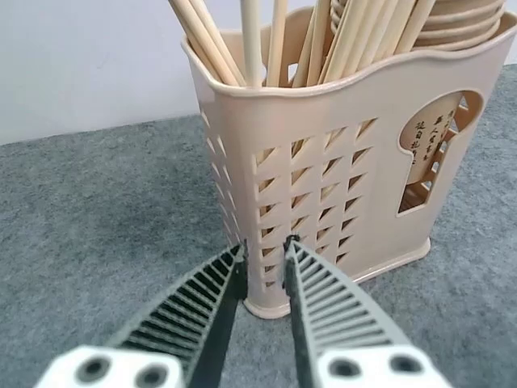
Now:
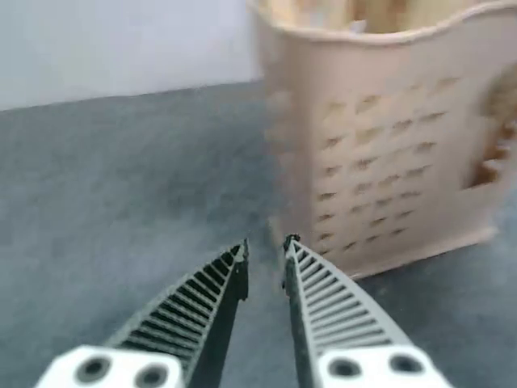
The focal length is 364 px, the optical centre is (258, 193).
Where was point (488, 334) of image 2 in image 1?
[431, 346]
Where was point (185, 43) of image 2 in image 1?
[138, 80]
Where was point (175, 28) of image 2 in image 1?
[127, 67]
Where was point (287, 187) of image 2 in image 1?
[237, 221]
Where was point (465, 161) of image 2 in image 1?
[395, 189]
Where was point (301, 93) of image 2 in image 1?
[238, 139]
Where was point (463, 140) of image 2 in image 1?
[389, 171]
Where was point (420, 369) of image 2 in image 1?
on the gripper
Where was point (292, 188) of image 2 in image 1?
[241, 222]
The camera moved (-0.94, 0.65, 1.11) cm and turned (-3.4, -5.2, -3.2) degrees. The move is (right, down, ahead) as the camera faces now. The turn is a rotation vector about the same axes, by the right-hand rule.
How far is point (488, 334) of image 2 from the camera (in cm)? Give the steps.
In image 1: (431, 346)
Lens distortion: small
Without the rotation = (431, 346) rotated by (3.4, 5.2, 3.2) degrees = (460, 338)
Disparity in x = 460 - 488 = -28 px
Pixels from centre = 460 - 258 = 202 px
Depth = (focal length * move right - pixels from centre * move ahead) / disparity = (364 * (-0.94) - 202 * 1.11) / (-28) = (-342.16 - 224.22) / (-28) = -566.38 / (-28) = 20.2 cm
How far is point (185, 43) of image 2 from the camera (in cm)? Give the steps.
In image 1: (138, 80)
Lens distortion: small
Without the rotation = (138, 80) rotated by (3.4, 5.2, 3.2) degrees = (179, 53)
Disparity in y = 53 - 43 = 10 px
Pixels from centre = 53 - 193 = -140 px
Depth = (focal length * move down - pixels from centre * move ahead) / disparity = (364 * 0.65 - (-140) * 1.11) / 10 = (236.6 - (-155.4)) / 10 = 392 / 10 = 39.2 cm
